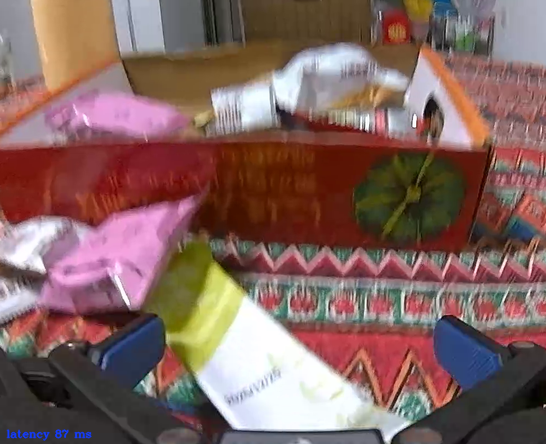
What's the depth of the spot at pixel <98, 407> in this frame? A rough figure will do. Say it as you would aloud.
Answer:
six centimetres
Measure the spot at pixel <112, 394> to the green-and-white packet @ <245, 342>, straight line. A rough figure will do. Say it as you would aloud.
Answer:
nine centimetres
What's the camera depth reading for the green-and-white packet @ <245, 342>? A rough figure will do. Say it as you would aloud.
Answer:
sixteen centimetres
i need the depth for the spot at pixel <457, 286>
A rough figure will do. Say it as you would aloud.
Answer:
twenty centimetres
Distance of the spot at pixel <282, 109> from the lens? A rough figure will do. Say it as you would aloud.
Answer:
nineteen centimetres
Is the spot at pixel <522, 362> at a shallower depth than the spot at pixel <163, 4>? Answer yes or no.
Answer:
yes
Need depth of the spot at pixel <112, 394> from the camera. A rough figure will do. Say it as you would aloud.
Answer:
seven centimetres
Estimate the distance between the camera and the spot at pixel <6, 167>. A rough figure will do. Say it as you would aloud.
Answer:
twenty-four centimetres
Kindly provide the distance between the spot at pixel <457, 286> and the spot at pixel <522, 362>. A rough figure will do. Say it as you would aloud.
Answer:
thirteen centimetres
